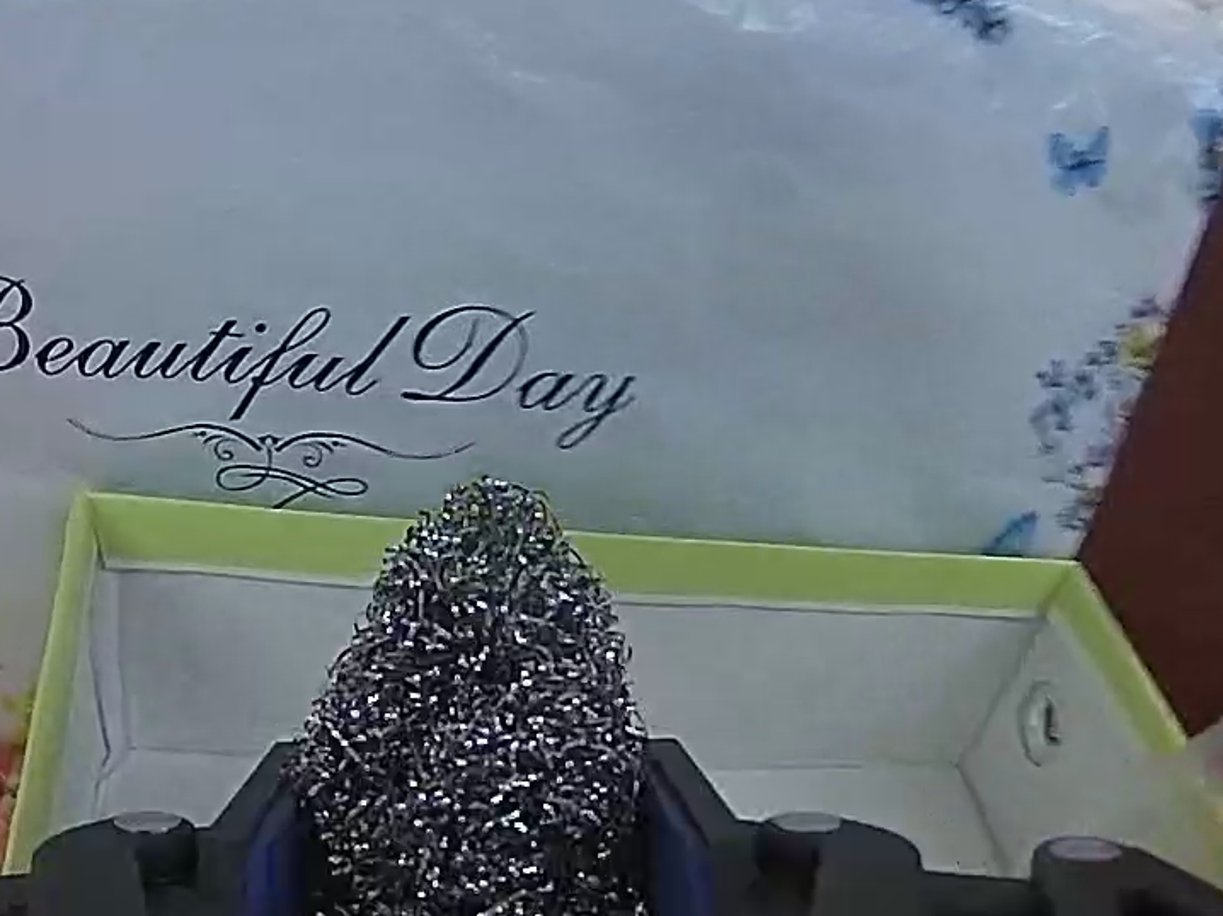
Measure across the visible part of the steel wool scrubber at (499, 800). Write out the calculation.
Real size: about 3.5 cm
Opposite edges: (298, 799), (641, 801)
Size in the image = sqrt((641 - 298)^2 + (801 - 799)^2) = 343 px
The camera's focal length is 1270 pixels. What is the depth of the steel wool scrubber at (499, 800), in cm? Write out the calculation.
Depth = focal length * real size / size in the image = 1270 * 3.5 / 343 = 13.0 cm
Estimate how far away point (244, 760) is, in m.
0.347
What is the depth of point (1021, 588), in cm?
34.4
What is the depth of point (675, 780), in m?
0.127
